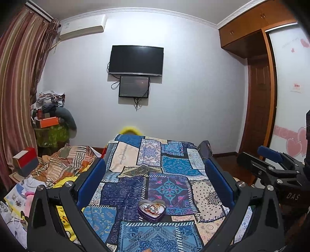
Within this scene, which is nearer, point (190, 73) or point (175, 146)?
point (175, 146)

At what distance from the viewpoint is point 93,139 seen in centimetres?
162.2

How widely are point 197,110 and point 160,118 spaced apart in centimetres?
58.5

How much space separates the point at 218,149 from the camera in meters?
1.970

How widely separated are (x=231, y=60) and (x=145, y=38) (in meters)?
1.565

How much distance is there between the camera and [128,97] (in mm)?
1511

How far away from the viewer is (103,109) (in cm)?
155.9

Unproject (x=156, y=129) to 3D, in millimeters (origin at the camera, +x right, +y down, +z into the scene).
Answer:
(18, 66, 1722)

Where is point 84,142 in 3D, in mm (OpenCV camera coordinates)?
(-1112, 277, 1610)

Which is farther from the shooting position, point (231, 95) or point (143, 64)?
point (231, 95)

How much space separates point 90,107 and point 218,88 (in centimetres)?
203.5

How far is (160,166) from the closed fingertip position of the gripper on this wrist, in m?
0.674

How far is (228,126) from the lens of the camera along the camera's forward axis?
1890mm

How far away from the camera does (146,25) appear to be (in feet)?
4.467

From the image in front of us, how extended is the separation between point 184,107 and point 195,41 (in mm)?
1129

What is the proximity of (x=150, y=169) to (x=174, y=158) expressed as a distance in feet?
1.007

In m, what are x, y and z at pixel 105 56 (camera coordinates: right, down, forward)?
(-0.721, -0.979, 1.403)

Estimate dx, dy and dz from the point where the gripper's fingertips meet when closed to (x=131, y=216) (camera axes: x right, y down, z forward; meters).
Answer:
(-0.082, 0.280, 0.186)

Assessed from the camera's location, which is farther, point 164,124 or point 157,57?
point 164,124

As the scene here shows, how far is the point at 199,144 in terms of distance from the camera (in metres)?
1.871

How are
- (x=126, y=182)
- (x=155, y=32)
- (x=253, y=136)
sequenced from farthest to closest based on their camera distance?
(x=253, y=136), (x=155, y=32), (x=126, y=182)

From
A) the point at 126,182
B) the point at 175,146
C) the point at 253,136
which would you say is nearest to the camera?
the point at 126,182

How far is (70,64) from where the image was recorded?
132.9cm

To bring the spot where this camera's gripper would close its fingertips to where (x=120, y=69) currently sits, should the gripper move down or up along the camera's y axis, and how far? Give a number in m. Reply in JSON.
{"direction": "up", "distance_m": 0.766}

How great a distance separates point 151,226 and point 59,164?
0.871 m

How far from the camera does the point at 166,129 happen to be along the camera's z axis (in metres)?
1.740

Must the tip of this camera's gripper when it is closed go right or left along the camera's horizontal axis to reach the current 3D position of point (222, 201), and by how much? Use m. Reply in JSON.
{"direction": "right", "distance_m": 0.065}
